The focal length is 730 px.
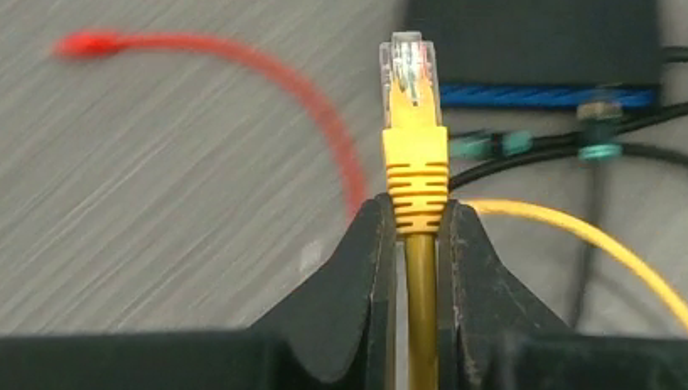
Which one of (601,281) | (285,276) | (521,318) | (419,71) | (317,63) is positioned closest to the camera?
(521,318)

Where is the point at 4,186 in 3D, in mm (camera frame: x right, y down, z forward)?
(-194, -6, 444)

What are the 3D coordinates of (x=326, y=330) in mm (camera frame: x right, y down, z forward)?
(-2, 15, 84)

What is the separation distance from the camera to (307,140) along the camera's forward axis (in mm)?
403

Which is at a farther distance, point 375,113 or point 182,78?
point 182,78

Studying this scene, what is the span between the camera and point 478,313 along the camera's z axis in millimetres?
88

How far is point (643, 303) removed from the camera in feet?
1.072

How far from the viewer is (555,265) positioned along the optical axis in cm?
34.3

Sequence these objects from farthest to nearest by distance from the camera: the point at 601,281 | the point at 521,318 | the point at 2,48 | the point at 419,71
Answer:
the point at 2,48
the point at 601,281
the point at 419,71
the point at 521,318

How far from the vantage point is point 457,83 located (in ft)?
1.170

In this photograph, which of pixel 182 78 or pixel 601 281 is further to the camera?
pixel 182 78

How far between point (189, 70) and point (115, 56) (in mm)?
53

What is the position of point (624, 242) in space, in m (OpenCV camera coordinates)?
(0.134, 0.023, 0.338)

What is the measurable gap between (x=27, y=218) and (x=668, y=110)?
0.353 meters

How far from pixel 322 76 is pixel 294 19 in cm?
4.7

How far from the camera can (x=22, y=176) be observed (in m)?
0.444

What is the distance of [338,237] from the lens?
14.87 inches

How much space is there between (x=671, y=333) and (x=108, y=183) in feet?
1.003

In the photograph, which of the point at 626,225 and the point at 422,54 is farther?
the point at 626,225

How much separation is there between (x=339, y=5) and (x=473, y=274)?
13.85 inches

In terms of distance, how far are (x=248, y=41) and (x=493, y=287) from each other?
14.33 inches

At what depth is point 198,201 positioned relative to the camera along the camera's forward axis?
40.7 centimetres

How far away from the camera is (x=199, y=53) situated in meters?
0.444
